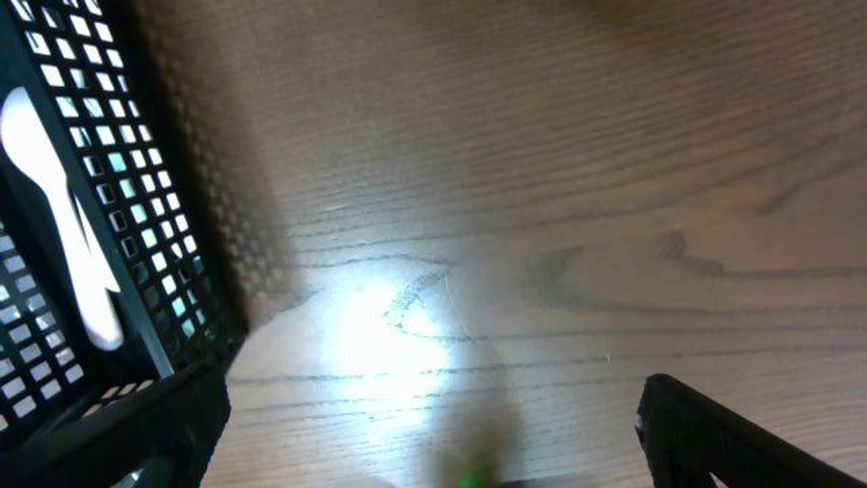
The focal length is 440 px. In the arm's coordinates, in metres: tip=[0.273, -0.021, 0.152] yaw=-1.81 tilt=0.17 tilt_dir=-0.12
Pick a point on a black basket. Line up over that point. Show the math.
Black basket: at (71, 58)
Going straight down, the gripper lands at: (436, 228)
Gap right in the picture ≈ -0.154 m
Gap up in the picture ≈ 0.085 m
Picture right, in the arm's axes = (cos(yaw), sin(yaw)) = (cos(-1.81), sin(-1.81)) = (-0.237, -0.972)
Picture up, in the arm's axes = (-sin(yaw), cos(yaw)) = (0.972, -0.237)
Move = gap right * picture right + gap up * picture up = -0.154 * (-0.237, -0.972) + 0.085 * (0.972, -0.237) = (0.119, 0.130) m
Target = tip + move = (0.273, -0.021) + (0.119, 0.130) = (0.392, 0.109) m
Distance to move = sqrt(0.119^2 + 0.130^2) = 0.176 m
Lined up before the move (within 0.02 m)? 0.176 >= 0.02, so no
